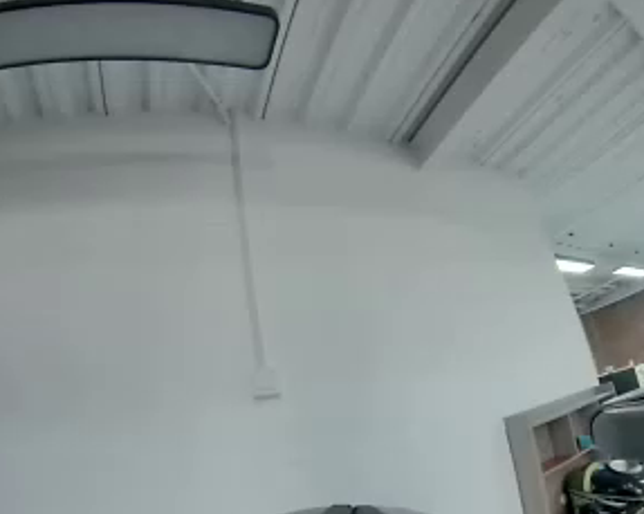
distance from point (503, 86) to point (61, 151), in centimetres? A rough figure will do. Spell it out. Two hundred five centimetres
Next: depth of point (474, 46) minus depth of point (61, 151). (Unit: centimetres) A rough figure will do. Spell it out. Twenty-three centimetres
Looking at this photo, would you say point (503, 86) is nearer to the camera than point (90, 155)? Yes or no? No
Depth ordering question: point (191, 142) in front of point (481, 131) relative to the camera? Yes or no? Yes
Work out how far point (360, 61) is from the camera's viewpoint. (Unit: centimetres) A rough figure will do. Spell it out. One hundred fifty centimetres
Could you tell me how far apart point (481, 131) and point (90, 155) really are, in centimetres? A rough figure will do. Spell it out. One hundred ninety-six centimetres
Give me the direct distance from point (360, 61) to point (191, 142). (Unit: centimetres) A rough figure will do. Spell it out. Eighty-one centimetres
